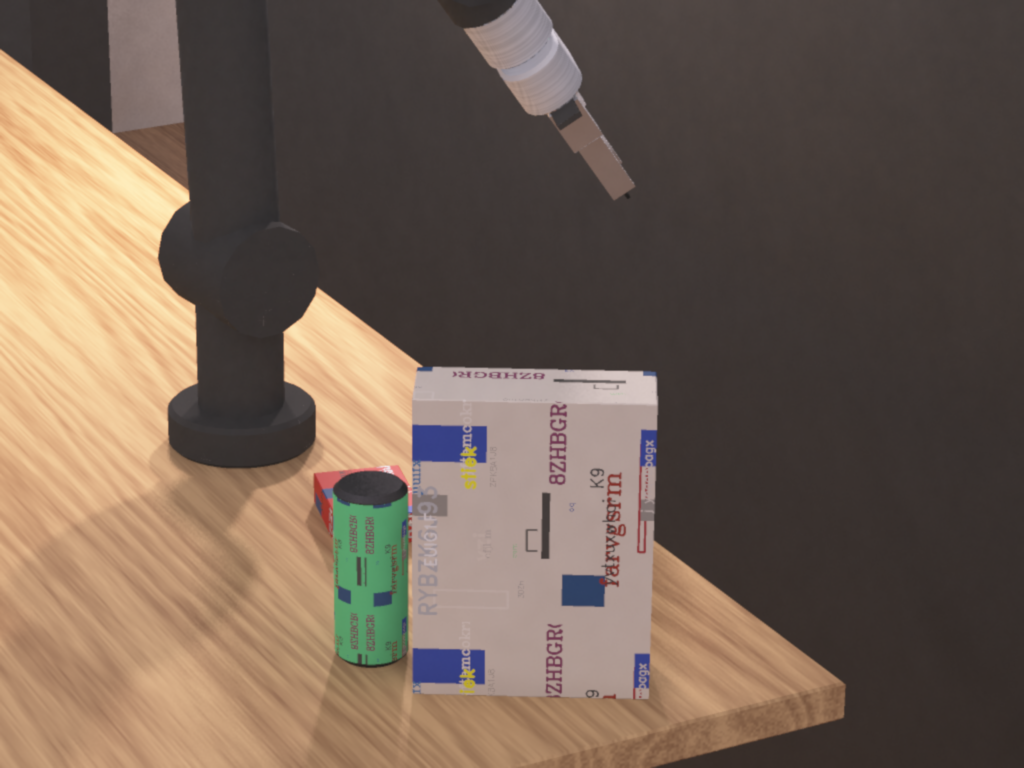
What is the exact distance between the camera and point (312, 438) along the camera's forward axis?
2.60 m

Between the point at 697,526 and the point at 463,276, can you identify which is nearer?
the point at 697,526

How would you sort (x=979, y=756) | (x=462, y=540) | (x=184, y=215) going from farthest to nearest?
(x=979, y=756), (x=184, y=215), (x=462, y=540)

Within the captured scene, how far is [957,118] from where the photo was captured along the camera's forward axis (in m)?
2.59

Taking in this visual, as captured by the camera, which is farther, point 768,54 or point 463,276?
point 463,276

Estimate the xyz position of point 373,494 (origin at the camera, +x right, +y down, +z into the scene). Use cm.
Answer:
(-9.7, 7.7, 219.6)

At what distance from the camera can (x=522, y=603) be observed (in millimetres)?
2177

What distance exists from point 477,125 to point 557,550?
50.64 inches

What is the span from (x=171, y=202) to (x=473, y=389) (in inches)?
43.43

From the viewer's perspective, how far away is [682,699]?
2.20 metres

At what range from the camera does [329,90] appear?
3.72m

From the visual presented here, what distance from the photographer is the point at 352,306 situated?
12.357 ft

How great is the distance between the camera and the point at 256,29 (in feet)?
8.06

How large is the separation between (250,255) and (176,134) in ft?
10.37

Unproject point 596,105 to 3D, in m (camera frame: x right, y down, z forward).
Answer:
(0.084, -0.278, 3.139)

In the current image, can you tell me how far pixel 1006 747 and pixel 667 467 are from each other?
0.57 metres

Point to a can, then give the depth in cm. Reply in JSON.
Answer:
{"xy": [371, 568], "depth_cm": 220.9}

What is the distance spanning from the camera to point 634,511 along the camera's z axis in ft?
7.05
